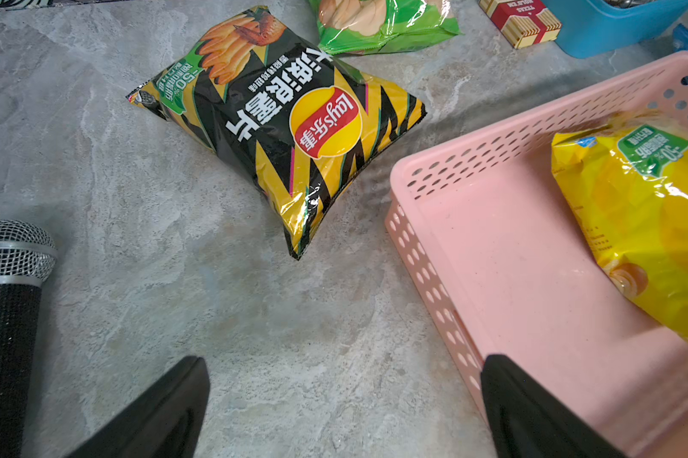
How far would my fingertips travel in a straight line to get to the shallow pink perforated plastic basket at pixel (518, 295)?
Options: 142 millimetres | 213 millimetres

213 millimetres

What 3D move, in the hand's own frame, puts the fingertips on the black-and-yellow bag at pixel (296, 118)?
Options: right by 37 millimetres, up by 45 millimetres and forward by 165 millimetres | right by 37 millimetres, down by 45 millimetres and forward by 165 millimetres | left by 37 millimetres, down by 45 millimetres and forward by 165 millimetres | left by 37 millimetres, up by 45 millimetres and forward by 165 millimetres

left by 37 millimetres, up by 45 millimetres and forward by 165 millimetres

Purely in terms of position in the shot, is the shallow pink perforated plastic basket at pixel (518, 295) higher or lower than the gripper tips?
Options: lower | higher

higher

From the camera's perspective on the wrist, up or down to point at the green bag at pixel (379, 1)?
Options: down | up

up

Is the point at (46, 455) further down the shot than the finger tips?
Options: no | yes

yes

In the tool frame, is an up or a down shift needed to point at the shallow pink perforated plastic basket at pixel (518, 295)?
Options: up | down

down

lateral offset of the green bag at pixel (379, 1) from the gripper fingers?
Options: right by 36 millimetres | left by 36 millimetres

right by 36 millimetres

